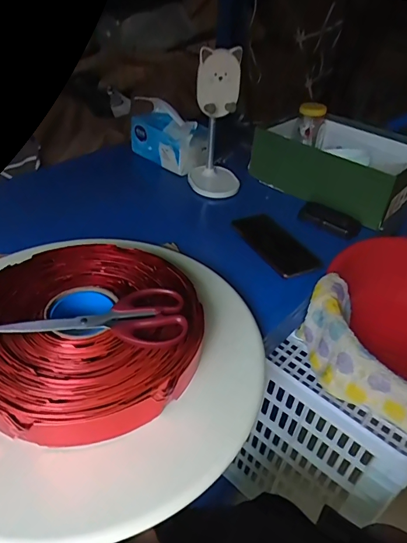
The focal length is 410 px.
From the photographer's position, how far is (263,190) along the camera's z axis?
866 mm

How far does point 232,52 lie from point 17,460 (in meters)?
0.698

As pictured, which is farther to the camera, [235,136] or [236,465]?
[235,136]

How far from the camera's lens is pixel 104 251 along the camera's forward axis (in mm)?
547

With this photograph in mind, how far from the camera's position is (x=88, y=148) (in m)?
1.171

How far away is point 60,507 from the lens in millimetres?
346

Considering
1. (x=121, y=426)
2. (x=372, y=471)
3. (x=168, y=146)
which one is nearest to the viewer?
(x=121, y=426)

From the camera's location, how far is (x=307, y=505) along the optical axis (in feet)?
2.401

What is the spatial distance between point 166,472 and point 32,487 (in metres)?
0.115

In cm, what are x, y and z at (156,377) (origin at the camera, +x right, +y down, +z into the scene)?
(-4.5, 10.1, 39.2)

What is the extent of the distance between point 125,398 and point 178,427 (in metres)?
0.065

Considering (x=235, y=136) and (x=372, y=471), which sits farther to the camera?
(x=235, y=136)

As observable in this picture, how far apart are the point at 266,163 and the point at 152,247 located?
14.03 inches

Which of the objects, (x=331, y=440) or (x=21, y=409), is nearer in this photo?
(x=21, y=409)

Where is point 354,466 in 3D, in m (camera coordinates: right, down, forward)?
(0.223, 0.289, 0.606)

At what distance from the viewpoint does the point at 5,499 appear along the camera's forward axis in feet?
1.128

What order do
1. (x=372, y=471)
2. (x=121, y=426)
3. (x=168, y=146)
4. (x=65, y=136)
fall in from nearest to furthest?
(x=121, y=426)
(x=372, y=471)
(x=168, y=146)
(x=65, y=136)

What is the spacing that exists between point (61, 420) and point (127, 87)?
1.202m

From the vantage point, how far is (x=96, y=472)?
0.366 metres

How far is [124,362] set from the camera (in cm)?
40.7

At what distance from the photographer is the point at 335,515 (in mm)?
525

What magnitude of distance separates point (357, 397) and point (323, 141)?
0.663 m

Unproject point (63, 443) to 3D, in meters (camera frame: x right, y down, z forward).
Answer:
(-0.130, 0.159, 0.380)
